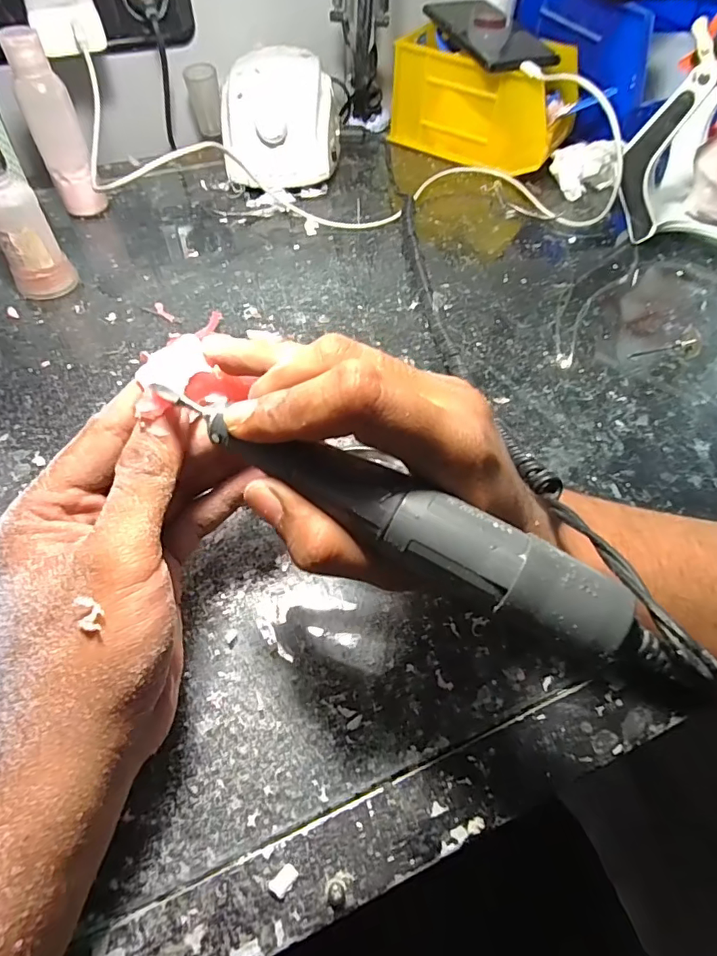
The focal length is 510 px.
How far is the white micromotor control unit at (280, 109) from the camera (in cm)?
48.5
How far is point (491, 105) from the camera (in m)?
0.473
